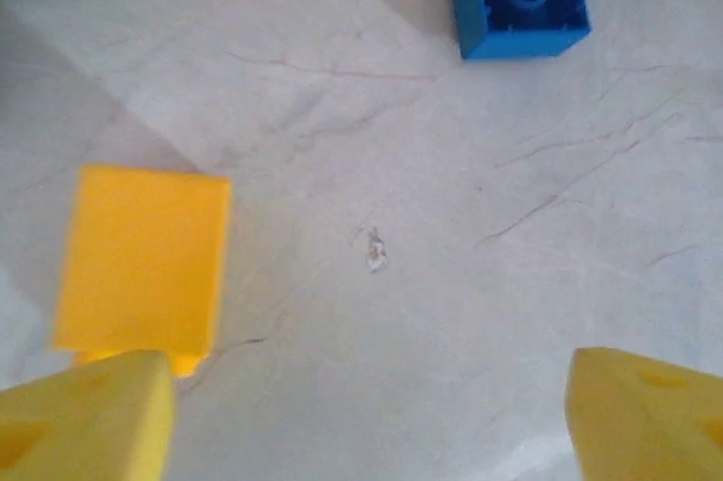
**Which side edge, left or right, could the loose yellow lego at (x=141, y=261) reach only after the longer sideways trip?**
Right

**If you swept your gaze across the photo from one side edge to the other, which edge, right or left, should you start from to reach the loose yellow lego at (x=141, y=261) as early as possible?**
Left

